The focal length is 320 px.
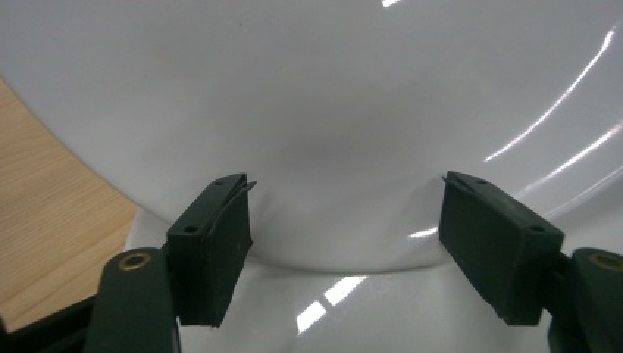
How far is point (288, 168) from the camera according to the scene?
0.103 metres

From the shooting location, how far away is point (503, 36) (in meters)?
0.099

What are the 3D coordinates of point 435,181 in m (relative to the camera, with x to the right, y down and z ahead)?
(0.040, 0.002, 0.101)

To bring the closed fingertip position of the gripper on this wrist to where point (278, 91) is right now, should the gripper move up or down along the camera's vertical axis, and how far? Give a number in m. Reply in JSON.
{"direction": "up", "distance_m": 0.033}

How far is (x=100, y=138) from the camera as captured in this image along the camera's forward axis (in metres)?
0.092

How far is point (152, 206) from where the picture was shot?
9.6cm

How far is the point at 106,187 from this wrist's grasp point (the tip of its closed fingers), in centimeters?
12.6

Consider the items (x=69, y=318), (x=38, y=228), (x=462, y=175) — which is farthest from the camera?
(x=38, y=228)

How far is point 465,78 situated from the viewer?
0.330ft

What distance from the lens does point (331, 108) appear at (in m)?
0.100

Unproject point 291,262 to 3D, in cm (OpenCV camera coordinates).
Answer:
(-0.6, 2.7, 10.0)

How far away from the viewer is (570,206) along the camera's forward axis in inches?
3.75

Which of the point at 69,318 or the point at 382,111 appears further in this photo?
the point at 382,111

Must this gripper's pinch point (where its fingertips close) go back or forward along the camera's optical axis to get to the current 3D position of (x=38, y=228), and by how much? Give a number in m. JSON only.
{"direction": "forward", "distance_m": 0.040}

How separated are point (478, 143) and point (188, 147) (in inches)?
3.62

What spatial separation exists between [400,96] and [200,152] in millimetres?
65

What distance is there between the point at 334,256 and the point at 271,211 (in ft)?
0.080

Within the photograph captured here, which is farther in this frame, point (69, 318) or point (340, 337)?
point (340, 337)

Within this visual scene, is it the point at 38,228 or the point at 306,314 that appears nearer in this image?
the point at 306,314

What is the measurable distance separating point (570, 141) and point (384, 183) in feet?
0.195

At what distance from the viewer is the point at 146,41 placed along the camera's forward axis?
9.2cm

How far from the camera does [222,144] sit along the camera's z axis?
100 millimetres

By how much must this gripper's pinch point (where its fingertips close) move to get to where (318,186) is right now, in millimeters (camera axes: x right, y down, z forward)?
(-8, -3, -10)

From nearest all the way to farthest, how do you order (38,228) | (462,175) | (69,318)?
(69,318) → (462,175) → (38,228)

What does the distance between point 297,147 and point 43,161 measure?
16.7 centimetres

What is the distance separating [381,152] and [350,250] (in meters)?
0.033

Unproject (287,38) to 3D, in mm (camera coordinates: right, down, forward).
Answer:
(-7, -42, 97)
